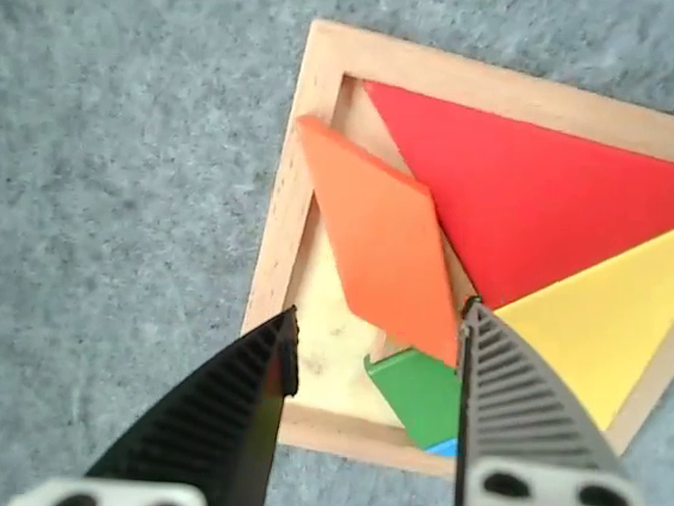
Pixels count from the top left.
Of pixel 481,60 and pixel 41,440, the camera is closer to pixel 481,60.
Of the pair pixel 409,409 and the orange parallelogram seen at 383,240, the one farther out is pixel 409,409.
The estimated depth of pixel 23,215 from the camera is 5.7 inches.
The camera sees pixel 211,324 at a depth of 6.2 inches.
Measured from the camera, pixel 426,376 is 5.9 inches away.
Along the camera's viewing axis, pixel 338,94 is 4.8 inches out.
